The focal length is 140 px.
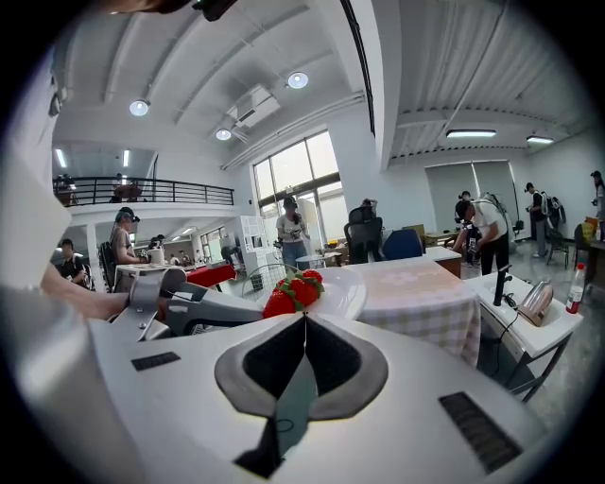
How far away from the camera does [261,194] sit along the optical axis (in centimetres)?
574.2

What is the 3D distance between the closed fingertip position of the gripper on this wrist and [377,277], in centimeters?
75.8

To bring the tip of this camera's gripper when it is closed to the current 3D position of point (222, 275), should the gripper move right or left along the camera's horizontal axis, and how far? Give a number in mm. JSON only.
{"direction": "left", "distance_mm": 1099}

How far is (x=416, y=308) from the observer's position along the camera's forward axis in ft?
1.234

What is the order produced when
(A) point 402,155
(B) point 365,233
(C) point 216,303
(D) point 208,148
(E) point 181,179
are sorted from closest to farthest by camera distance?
(C) point 216,303 → (B) point 365,233 → (A) point 402,155 → (E) point 181,179 → (D) point 208,148

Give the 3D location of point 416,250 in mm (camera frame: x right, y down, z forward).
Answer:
(1102, 74, 1195)

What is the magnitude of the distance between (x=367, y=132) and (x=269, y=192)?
416.3cm

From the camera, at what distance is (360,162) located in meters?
3.855

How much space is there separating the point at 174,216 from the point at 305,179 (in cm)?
475.6

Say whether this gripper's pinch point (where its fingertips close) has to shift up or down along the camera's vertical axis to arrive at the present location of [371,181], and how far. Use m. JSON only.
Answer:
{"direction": "up", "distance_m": 1.877}

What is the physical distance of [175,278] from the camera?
0.402 ft

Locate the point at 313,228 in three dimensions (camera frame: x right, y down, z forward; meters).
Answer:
(0.249, -0.412, 4.088)

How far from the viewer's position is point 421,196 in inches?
128.31

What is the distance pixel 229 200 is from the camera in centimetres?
579.4

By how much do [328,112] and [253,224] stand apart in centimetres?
463.0

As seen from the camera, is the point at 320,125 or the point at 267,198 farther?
the point at 267,198

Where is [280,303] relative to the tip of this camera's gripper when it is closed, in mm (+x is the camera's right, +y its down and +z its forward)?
(-20, 15, 43)

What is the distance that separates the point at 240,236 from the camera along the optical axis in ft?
13.691

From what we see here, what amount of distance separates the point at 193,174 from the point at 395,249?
668.8 centimetres

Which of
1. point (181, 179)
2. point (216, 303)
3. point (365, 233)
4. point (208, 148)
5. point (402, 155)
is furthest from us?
point (208, 148)

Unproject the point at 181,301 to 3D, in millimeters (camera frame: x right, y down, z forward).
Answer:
(-118, 56, 105)

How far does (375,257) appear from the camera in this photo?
62.89 inches

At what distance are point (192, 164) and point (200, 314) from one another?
6.825 m

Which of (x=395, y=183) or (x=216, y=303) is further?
(x=395, y=183)

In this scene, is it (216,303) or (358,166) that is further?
(358,166)

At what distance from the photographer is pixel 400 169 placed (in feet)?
11.163

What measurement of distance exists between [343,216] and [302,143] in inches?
129.29
